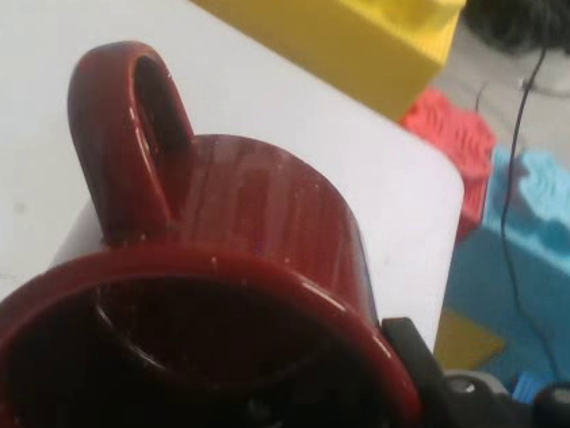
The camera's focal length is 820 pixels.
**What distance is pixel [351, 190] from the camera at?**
Approx. 50.2 centimetres.

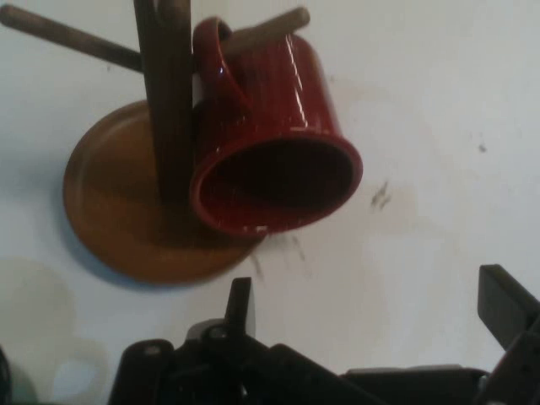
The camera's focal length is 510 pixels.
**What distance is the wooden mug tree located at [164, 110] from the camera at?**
Approx. 27.0 centimetres.

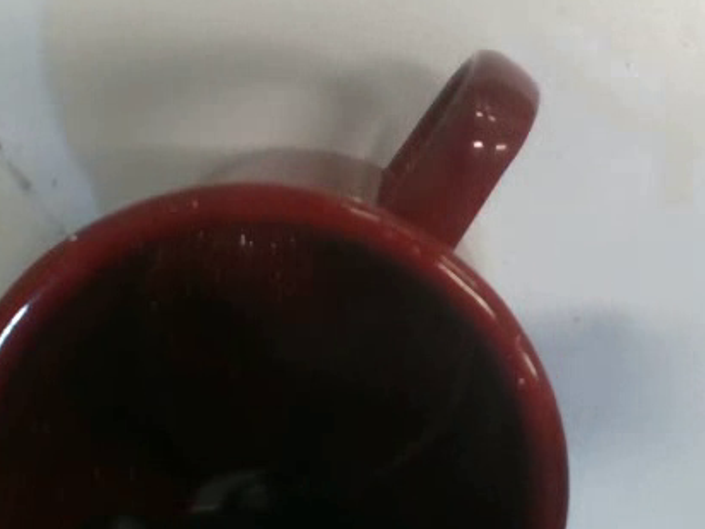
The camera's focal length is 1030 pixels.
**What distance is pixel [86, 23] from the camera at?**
Approx. 24.0 centimetres.

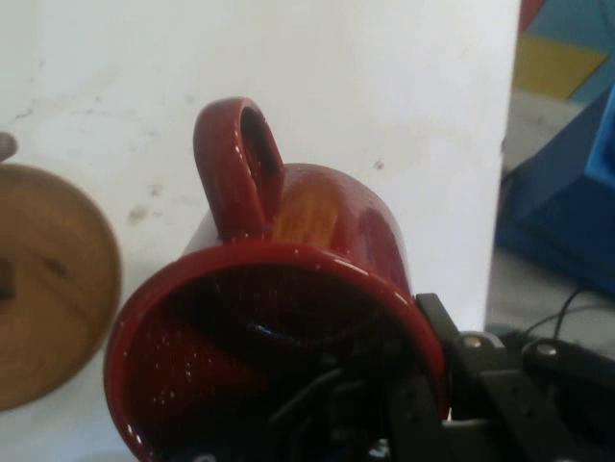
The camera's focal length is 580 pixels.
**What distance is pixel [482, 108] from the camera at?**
Approx. 43.4 centimetres.

